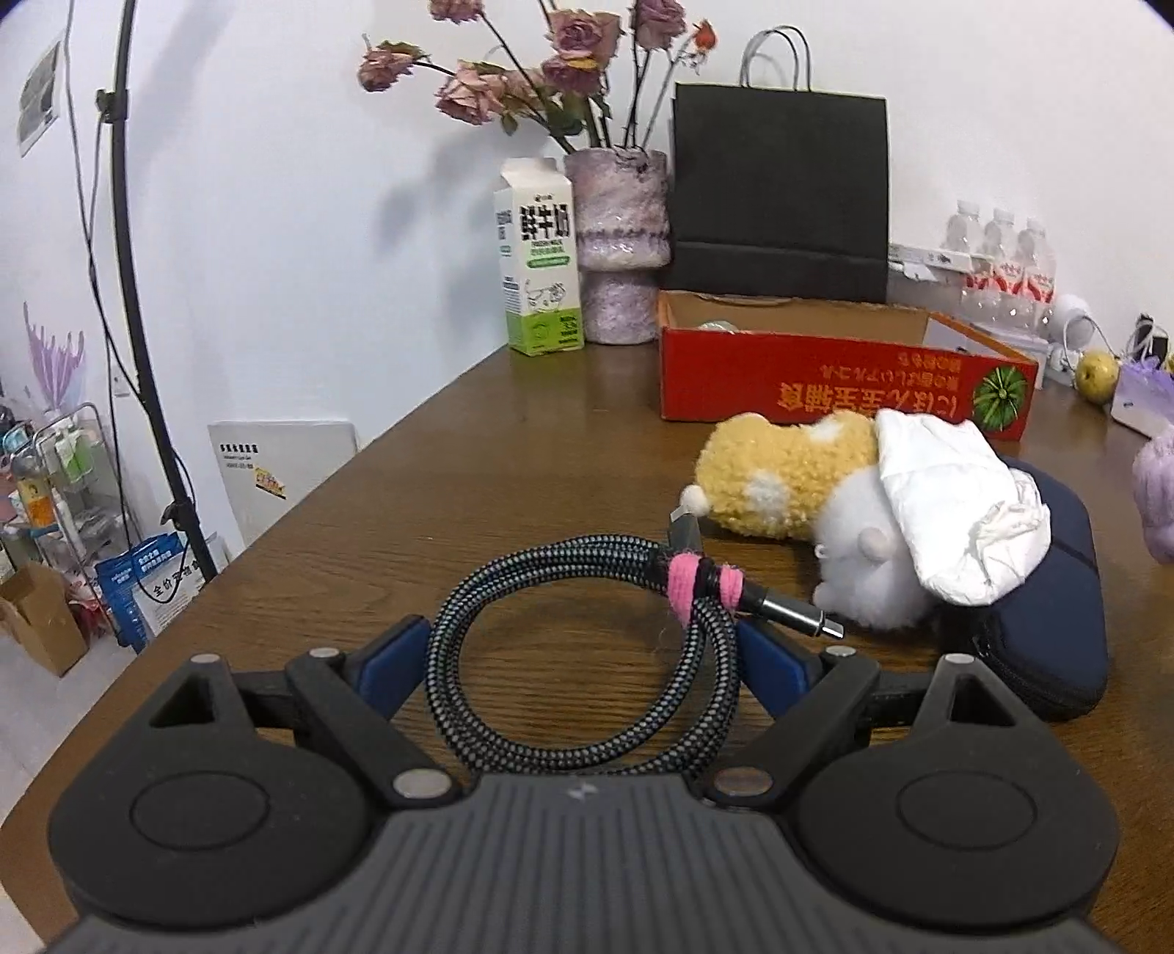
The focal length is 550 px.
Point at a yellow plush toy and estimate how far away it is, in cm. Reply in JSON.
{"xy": [764, 478], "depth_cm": 23.3}
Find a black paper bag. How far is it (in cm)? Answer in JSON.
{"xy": [780, 194], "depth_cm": 52.8}
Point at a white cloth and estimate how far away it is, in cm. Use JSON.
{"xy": [972, 518], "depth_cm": 16.1}
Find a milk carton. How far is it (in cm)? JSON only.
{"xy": [536, 210], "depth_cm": 55.0}
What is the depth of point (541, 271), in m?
0.58
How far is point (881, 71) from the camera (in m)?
0.49
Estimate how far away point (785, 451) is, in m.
0.24
